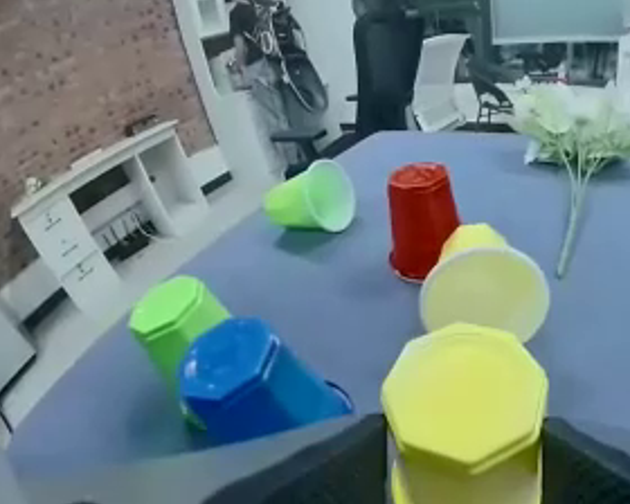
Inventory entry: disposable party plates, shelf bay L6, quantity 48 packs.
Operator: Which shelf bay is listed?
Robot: The listed shelf bay is L6.
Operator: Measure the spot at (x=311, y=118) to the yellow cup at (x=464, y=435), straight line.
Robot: 3.00 metres
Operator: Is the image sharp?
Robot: No, it looks rather soft and lacks fine detail.
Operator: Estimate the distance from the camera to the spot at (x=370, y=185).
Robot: 0.45 metres
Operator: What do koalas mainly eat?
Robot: Eucalyptus leaves.
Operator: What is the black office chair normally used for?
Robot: Sitting at a desk.
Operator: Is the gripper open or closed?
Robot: It looks closed around a yellow cup.
